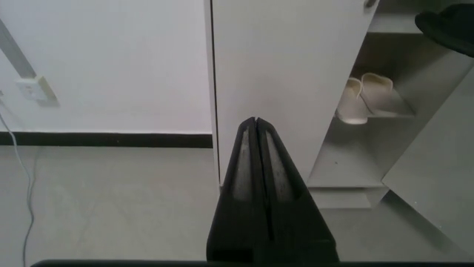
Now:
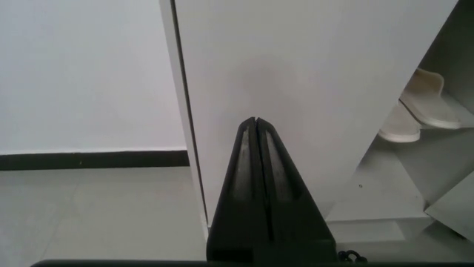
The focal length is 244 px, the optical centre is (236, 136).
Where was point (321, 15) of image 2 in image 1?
[294, 47]
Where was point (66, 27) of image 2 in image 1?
[126, 39]
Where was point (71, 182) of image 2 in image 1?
[111, 156]
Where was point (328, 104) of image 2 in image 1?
[301, 95]
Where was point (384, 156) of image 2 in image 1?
[356, 142]
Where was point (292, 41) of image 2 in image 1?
[279, 60]
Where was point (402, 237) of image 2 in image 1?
[368, 205]
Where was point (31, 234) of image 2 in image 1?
[85, 192]
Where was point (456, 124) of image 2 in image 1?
[394, 114]
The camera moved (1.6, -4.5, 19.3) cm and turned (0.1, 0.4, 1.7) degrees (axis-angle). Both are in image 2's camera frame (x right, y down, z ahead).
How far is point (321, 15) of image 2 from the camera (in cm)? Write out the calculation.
Same point in image 1: (294, 47)
Lens distortion: small
Without the rotation = (294, 47) rotated by (-0.1, -0.4, -1.7) degrees = (290, 46)
Disparity in x = 290 - 321 = -31 px
Pixels from centre = 290 - 236 = 54 px
Depth = (focal length × move right - pixels from centre × move ahead) / disparity = (244 × 1.6 - 54 × 19.3) / (-31) = (390.4 - 1042.2) / (-31) = -651.8 / (-31) = 21.0 cm
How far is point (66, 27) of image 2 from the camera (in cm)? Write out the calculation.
Same point in image 1: (126, 39)
Lens distortion: small
Without the rotation = (126, 39) rotated by (-0.1, -0.4, -1.7) degrees = (121, 43)
Disparity in x = 121 - 66 = 55 px
Pixels from centre = 121 - 236 = -115 px
Depth = (focal length × move right - pixels from centre × move ahead) / disparity = (244 × 1.6 - (-115) × 19.3) / 55 = (390.4 - (-2219.5)) / 55 = 2609.9 / 55 = 47.5 cm
